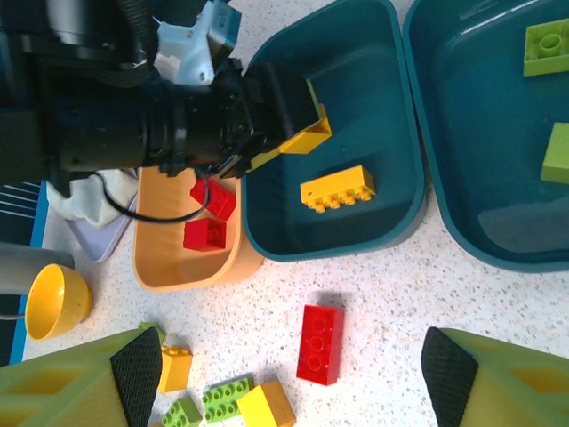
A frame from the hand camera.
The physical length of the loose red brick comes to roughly 6.4 cm.
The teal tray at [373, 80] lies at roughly 36.0 cm from the camera.
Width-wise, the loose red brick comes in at 3.7 cm.
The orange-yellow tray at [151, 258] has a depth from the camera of 41.9 cm.
